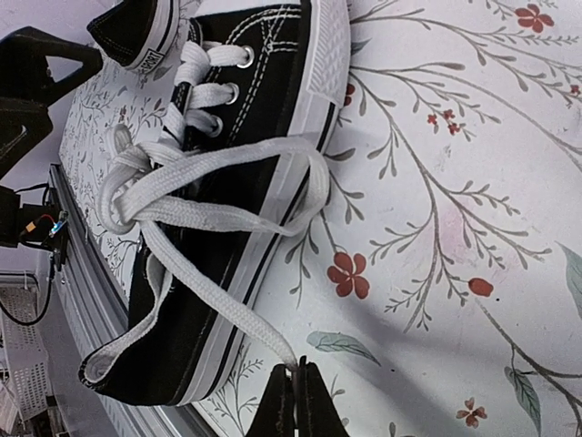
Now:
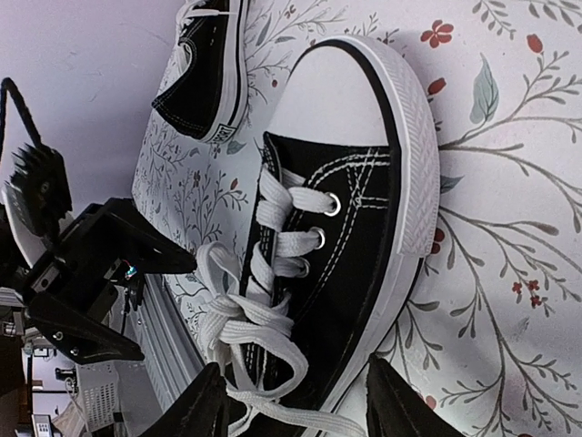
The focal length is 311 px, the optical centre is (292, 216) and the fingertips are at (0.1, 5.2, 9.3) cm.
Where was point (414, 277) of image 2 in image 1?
[325, 122]
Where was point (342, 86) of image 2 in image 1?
out of view
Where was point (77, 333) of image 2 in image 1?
out of view
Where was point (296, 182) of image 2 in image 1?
[214, 46]
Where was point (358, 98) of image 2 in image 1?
out of view
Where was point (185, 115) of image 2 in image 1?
[117, 38]
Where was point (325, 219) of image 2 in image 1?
[238, 72]
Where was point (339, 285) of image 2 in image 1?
[250, 130]
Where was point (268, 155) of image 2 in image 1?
[192, 32]
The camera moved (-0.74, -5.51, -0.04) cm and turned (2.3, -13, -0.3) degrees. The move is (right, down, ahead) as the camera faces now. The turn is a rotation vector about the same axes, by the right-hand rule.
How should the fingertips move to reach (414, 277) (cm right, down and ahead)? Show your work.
Match in image 1: (325, 122)
Lens distortion: small
Without the rotation = (325, 122) rotated by (-2.3, 13, 0.3) degrees = (399, 131)
Shift in y = 131 - 277 = -146 px
Pixels from centre = 131 - 216 = -85 px
Depth = (focal length * move down - pixels from centre * move ahead) / shift = (311 * (-5.51) - (-85) * (-0.04)) / (-146) = (-1713.61 - 3.4) / (-146) = -1717.01 / (-146) = 11.8 cm
Right of the camera: about 4.9 cm
Down from the camera: about 2.4 cm
From the fingertips = (right, down, depth) - fingertips = (4.9, 2.4, 11.8) - (0.1, 5.2, 9.3) = (4.8, -2.8, 2.5) cm
Is that point where the fingertips would close? no
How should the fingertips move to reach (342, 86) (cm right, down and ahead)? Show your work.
Match in image 1: out of view, so can't triangulate
Depth by eye: about 11.2 cm
Right of the camera: about 1.9 cm
Down from the camera: about -5.1 cm
From the fingertips = (right, down, depth) - fingertips = (1.9, -5.1, 11.2) - (0.1, 5.2, 9.3) = (1.8, -10.3, 1.9) cm
Is that point where the fingertips would close? no
